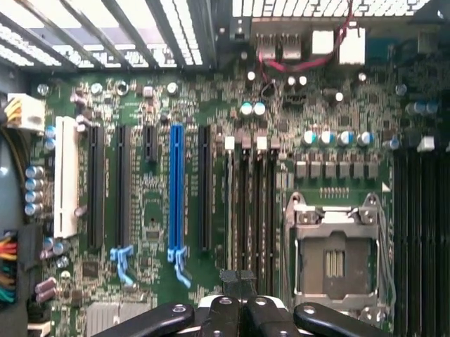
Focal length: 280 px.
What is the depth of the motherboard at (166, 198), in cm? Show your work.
True size ≈ 26.8 cm
Edges: (35, 201), (391, 194)
Size in the image = √((391 - 35)² + (201 - 194)²) = 356 px
Distance = focal length · true size / size in the image = 280 · 26.8 / 356 = 21.1 cm
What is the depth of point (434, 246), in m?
0.20
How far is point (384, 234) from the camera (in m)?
0.20
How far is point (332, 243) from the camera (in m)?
0.20
